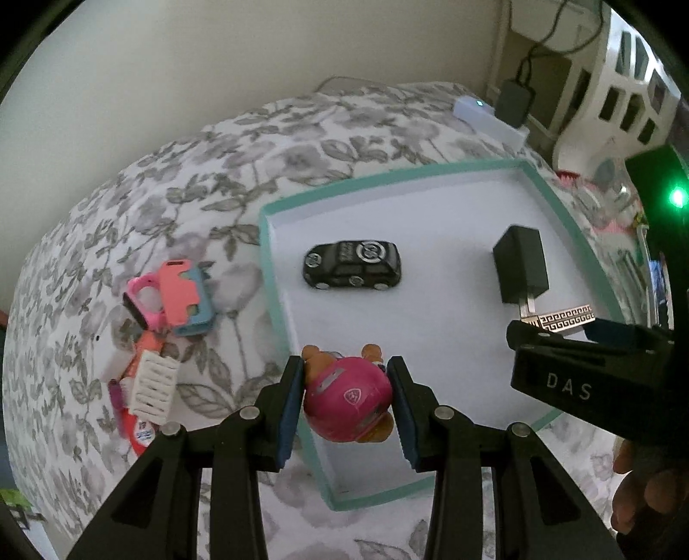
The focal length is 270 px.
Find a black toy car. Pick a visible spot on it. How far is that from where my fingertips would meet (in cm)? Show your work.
Where the fingertips would meet: at (342, 364), depth ≈ 13.1 cm
Black toy car: at (343, 263), depth ≈ 17.9 cm
Ahead = object depth - fingertip depth = 17.9 - 13.1 = 4.8 cm
Right of the fingertips ≈ 0.0 cm
Down from the fingertips ≈ -5.7 cm
Total distance = sqrt(ahead^2 + right^2 + down^2) = sqrt(4.8^2 + 0.0^2 + (-5.7)^2) = 7.5 cm
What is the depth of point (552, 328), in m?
0.135
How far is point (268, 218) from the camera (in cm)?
21.5
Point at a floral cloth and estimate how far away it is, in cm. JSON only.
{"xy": [192, 199], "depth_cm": 26.5}
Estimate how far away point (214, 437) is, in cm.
6.7
